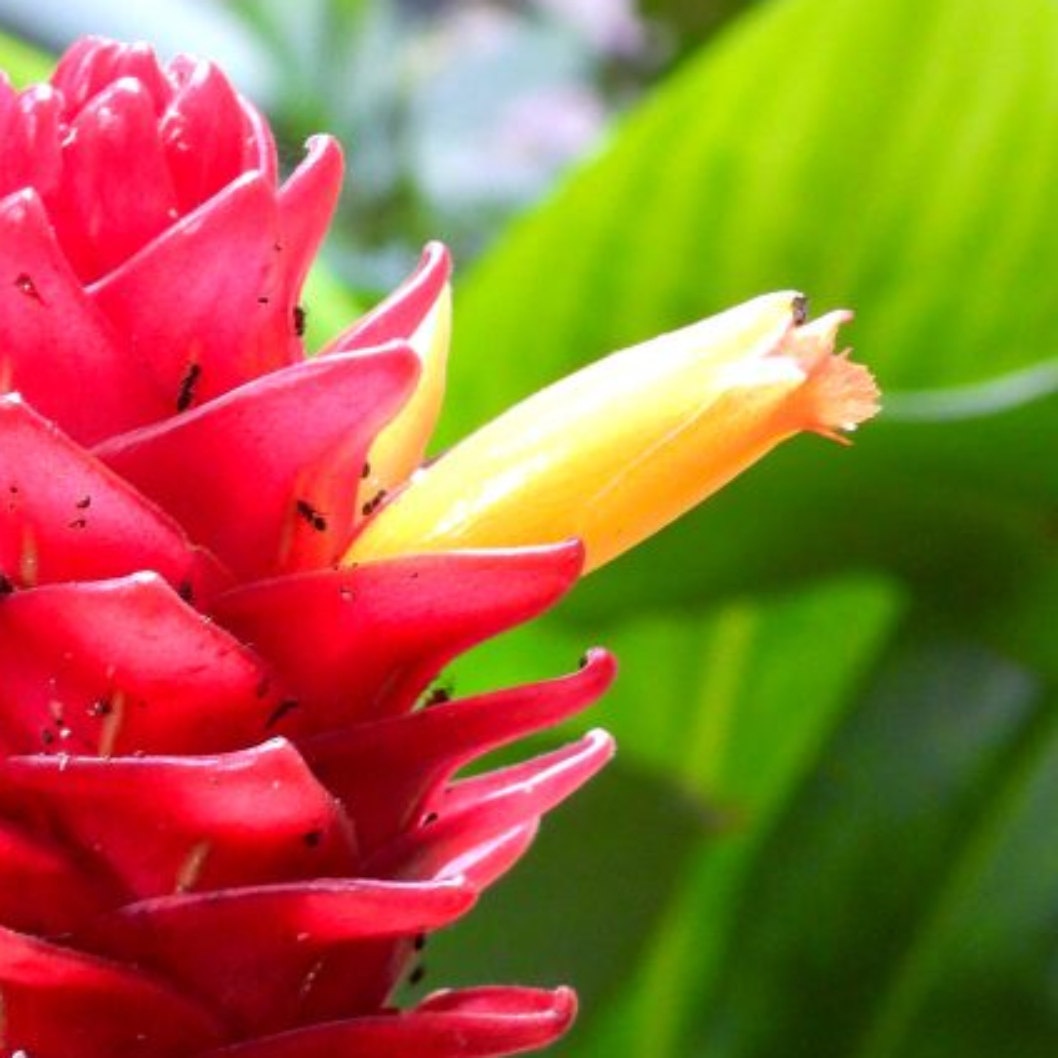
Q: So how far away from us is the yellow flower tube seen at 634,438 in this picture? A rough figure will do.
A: 33 cm
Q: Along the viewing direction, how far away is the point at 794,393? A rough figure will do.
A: 33 cm
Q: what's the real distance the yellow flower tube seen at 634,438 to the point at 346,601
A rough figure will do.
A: 3 cm
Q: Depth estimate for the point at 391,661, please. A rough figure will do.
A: 34 cm
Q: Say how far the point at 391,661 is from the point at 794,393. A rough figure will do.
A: 4 cm
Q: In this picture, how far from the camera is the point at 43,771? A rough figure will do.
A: 32 cm
